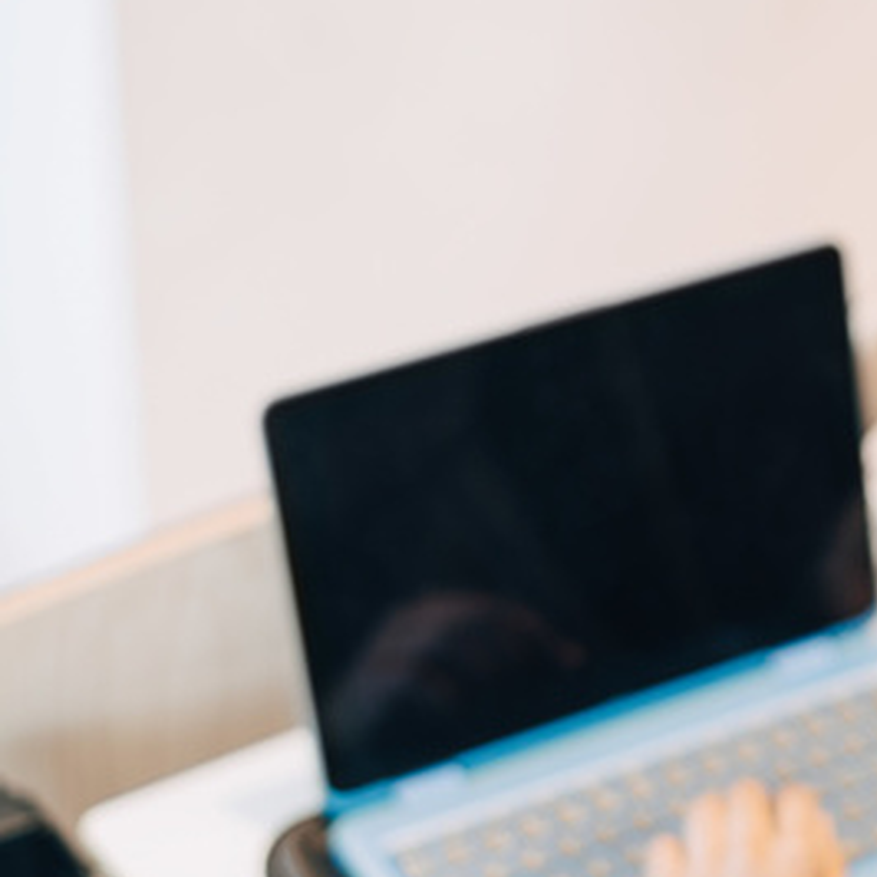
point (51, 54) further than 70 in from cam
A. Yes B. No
A.
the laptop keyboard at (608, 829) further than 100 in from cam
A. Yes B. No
B.
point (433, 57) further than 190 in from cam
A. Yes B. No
B.
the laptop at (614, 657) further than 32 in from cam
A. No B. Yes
B.
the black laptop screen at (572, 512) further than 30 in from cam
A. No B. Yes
B.
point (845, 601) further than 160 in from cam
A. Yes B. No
B.
